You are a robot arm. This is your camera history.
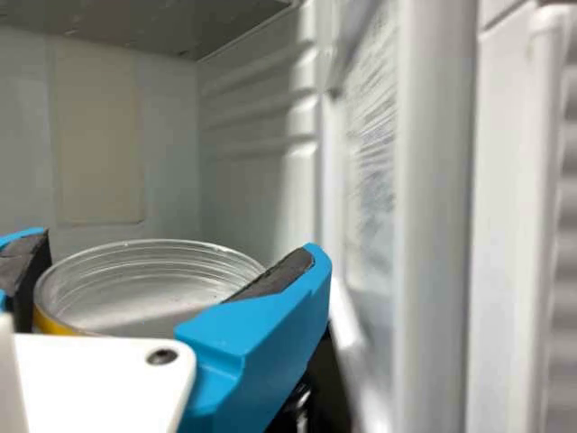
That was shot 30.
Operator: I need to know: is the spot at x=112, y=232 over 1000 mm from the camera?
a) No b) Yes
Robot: a)
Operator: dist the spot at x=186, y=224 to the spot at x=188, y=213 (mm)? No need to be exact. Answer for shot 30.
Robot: 15 mm
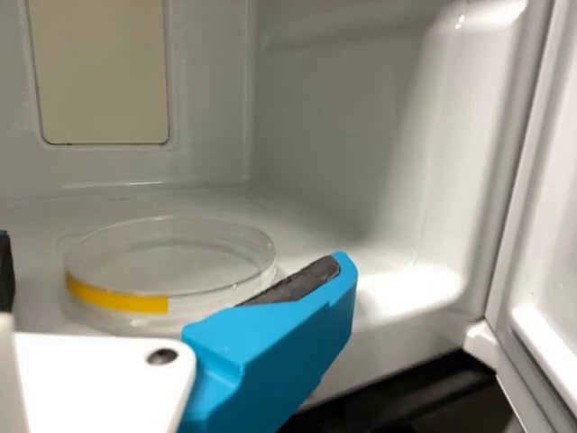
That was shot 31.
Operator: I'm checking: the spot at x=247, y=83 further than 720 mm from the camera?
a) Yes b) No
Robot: b)
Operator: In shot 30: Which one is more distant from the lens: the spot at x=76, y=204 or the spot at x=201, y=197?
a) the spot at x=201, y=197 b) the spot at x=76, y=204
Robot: a)
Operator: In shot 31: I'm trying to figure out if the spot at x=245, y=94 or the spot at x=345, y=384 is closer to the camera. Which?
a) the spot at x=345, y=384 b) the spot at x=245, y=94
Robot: a)
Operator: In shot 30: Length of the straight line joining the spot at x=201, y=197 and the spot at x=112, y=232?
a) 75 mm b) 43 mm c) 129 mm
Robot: c)
